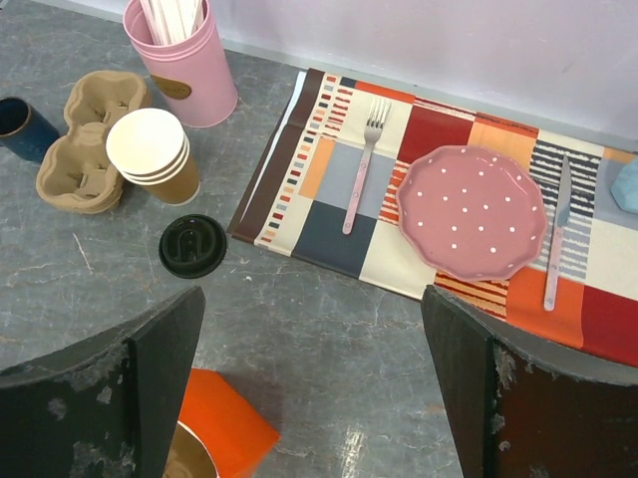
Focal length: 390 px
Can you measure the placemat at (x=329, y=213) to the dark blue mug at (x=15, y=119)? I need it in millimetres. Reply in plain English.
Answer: They're about 454mm apart.
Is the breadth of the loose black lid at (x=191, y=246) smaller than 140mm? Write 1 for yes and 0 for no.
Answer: 1
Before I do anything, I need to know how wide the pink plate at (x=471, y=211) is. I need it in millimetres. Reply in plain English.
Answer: The pink plate at (x=471, y=211): about 190mm.
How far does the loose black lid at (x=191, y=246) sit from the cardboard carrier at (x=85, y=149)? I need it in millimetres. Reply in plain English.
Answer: Roughly 201mm in a straight line.
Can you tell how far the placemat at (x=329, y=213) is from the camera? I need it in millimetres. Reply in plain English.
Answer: I'd say 535mm.
